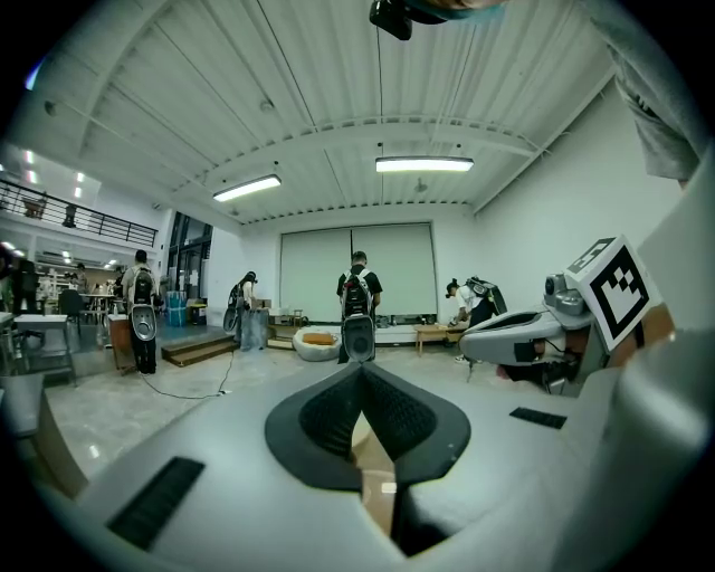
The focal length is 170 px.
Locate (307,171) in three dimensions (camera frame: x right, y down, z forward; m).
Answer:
(-0.779, -1.727, 2.285)

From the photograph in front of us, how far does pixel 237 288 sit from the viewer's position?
295.1 cm

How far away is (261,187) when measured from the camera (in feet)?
6.614

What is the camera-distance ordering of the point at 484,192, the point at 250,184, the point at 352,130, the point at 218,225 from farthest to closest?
the point at 218,225
the point at 484,192
the point at 250,184
the point at 352,130

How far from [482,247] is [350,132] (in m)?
3.459

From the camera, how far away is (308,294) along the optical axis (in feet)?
12.576

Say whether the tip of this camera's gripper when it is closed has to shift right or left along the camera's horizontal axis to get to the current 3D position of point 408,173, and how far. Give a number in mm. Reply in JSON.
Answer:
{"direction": "right", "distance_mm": 814}

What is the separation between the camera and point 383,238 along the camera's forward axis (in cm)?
368.8

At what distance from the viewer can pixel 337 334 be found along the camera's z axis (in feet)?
10.490

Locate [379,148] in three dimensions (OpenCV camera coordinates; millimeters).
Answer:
(283, -1788, 1879)

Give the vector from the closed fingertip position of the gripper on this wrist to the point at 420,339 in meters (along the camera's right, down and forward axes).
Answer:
(1.126, 0.976, 2.746)

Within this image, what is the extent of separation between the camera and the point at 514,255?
2325 millimetres

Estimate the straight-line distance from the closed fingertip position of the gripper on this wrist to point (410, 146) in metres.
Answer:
2.631

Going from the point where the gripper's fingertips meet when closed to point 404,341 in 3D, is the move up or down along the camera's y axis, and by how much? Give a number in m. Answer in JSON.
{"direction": "down", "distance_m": 1.132}

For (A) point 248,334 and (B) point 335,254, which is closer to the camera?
(A) point 248,334

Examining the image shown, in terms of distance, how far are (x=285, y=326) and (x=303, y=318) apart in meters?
0.430

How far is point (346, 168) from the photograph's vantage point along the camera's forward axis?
2.276m

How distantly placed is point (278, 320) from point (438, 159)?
409.2cm

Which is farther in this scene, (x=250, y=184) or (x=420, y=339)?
(x=420, y=339)

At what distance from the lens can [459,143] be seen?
1.643 m

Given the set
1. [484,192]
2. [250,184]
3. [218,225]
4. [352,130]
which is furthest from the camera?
[218,225]

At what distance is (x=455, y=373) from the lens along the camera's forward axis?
1.892m

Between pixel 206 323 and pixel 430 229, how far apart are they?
6.488m

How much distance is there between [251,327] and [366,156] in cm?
370.9

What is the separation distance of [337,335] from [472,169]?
373.9 cm

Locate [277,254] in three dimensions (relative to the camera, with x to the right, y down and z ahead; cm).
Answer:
(-196.8, -69.3, 386.7)
